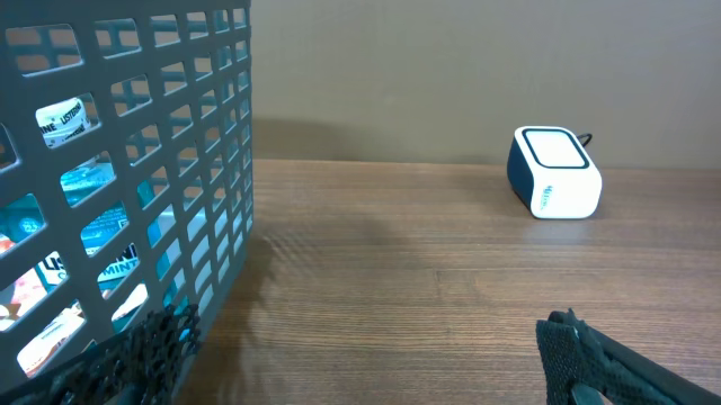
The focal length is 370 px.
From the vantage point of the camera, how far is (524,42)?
0.529 meters

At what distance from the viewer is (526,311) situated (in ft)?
1.102

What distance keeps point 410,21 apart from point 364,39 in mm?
70

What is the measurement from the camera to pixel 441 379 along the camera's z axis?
274mm

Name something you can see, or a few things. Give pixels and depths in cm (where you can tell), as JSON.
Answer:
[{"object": "scanner", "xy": [554, 172], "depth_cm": 45.2}, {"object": "basket wall", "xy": [180, 146]}, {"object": "mesh", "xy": [64, 115]}]

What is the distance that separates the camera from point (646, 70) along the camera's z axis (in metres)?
0.545

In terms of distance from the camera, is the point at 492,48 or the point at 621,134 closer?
the point at 492,48

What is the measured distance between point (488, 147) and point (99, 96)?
1.902 ft

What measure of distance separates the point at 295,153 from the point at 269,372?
414 millimetres

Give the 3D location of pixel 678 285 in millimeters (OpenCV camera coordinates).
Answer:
(325, 84, 370)

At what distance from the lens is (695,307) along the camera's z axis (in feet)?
1.126

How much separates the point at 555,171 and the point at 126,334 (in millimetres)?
482

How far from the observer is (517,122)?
0.591 metres

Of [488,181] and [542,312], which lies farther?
[488,181]

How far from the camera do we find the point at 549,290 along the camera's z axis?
360 mm

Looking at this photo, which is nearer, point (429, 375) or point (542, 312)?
point (429, 375)

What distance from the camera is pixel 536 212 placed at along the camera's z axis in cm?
46.4

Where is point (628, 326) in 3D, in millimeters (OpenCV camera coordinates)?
(237, 110, 321)
